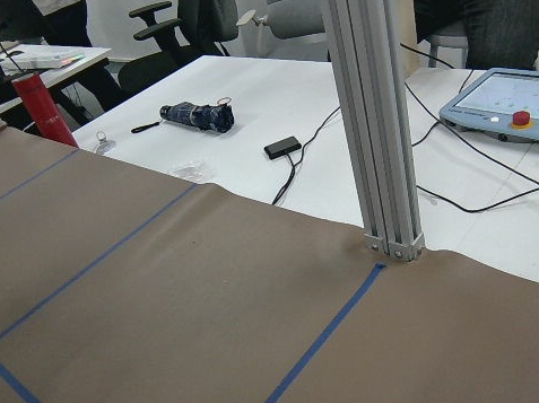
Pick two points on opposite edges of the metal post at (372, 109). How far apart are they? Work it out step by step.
Actual size ~ 6.2 cm
Edge pixels: (343, 113), (405, 105)
Size in the image = sqrt((405 - 343)**2 + (113 - 105)**2) = 63 px
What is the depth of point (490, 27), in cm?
124.6
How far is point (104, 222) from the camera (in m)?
0.86
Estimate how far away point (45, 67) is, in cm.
213.7
